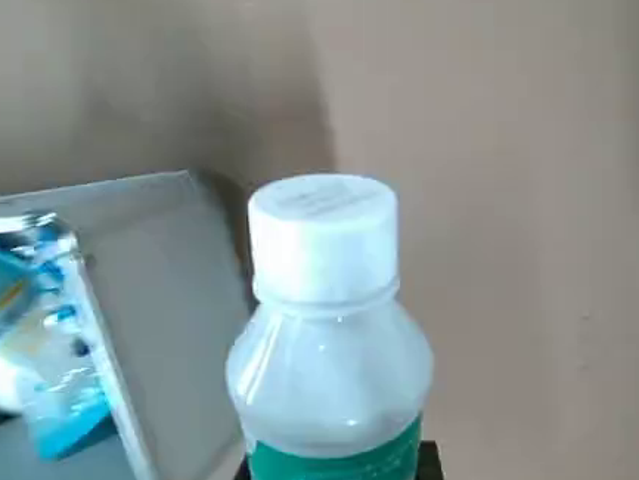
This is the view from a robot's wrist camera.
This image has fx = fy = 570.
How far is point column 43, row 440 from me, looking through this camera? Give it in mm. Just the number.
360
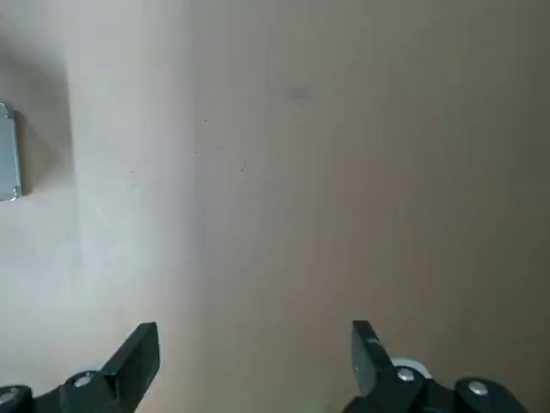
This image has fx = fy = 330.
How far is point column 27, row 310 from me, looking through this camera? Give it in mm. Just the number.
629
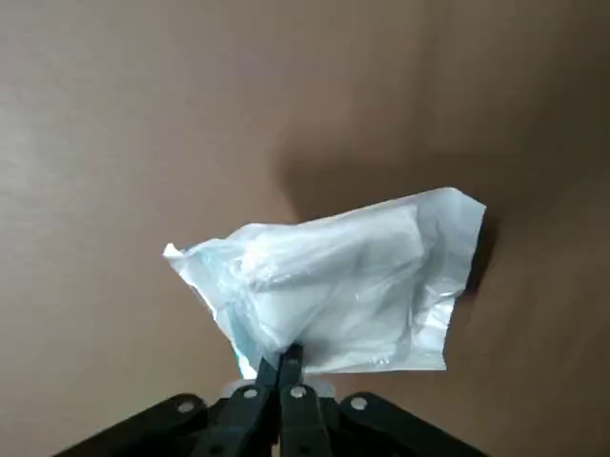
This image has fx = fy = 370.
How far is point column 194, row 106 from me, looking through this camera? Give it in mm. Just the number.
139
